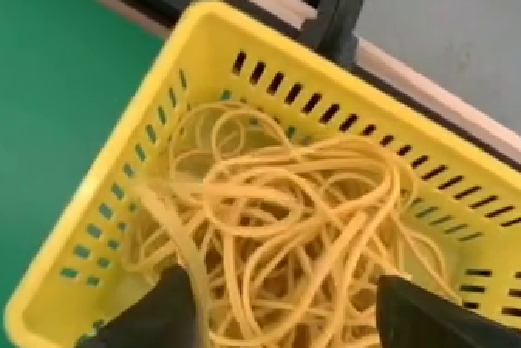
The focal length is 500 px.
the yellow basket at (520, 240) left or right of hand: right
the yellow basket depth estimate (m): 0.177
